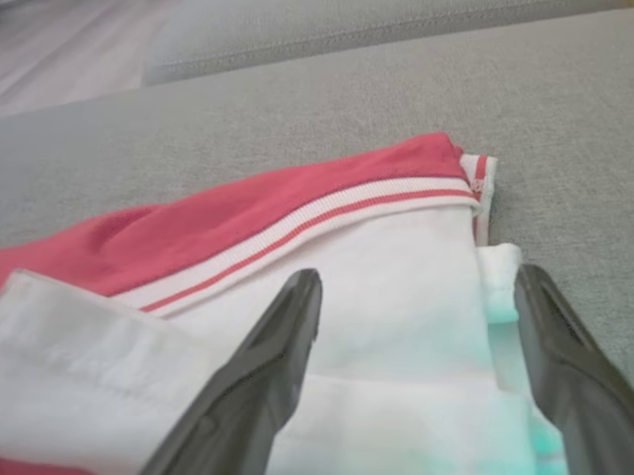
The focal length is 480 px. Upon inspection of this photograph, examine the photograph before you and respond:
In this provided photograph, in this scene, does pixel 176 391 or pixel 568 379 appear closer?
pixel 568 379

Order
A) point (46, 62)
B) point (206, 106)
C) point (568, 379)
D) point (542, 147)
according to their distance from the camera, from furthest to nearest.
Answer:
point (46, 62), point (206, 106), point (542, 147), point (568, 379)

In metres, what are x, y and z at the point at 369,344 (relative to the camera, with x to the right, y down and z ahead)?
(0.014, 0.028, 0.126)

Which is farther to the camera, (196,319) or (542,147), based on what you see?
(542,147)

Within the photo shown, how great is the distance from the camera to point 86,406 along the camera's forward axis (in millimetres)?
121

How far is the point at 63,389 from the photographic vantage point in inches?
4.82

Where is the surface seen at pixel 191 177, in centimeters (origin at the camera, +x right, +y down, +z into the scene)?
(-5.6, -2.8, 23.6)

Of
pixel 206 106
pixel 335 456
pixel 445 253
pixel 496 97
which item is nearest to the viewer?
pixel 335 456

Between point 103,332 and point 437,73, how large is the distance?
219mm

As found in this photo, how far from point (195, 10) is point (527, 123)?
50.2 centimetres

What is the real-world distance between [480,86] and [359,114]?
66 mm

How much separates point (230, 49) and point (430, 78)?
1.049 feet

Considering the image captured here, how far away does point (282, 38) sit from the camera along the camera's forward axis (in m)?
0.512

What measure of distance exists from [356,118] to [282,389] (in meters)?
0.184

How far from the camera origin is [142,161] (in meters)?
0.261

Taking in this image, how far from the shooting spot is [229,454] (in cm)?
6.9

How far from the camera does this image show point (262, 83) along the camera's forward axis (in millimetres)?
318

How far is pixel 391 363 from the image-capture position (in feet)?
0.401

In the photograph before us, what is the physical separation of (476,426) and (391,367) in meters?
0.027

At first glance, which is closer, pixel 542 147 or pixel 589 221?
pixel 589 221

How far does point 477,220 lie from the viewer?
15.1 centimetres

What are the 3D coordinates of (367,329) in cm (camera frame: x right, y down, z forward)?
(1.4, 2.5, 12.9)

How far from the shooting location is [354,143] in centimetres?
22.6
